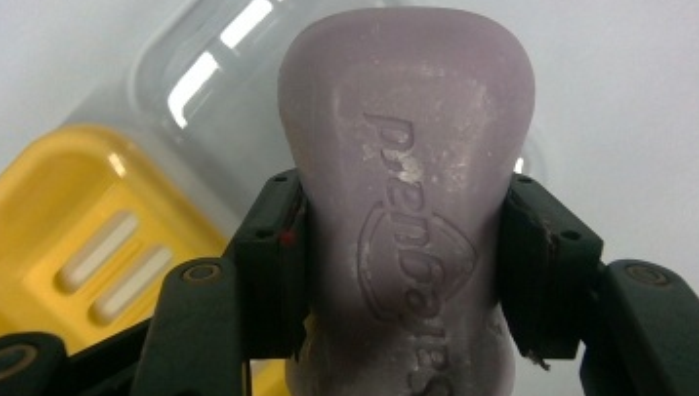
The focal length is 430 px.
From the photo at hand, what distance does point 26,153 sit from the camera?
125mm

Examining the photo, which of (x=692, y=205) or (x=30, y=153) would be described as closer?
(x=30, y=153)

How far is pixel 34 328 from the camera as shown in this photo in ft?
0.514

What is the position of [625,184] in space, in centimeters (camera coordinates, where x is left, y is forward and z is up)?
(-10.4, 15.6, 0.5)

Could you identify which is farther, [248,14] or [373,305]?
[248,14]

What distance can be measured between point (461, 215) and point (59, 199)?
0.459 ft

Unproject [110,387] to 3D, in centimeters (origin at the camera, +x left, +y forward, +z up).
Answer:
(3.4, 6.2, -2.7)

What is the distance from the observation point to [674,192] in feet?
0.512

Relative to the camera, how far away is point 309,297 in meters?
0.083

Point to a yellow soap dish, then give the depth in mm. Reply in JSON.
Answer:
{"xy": [71, 248], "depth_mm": 158}

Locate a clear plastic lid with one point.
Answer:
(229,73)

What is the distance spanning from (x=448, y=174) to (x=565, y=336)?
3.5 cm

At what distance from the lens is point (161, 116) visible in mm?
158

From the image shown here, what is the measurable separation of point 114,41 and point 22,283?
0.312 ft

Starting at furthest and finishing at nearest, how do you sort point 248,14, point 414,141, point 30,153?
point 248,14 → point 30,153 → point 414,141

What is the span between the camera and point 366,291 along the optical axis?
0.071 meters

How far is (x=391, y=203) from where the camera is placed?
0.068 m

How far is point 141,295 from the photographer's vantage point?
162 millimetres

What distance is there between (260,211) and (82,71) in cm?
12.3
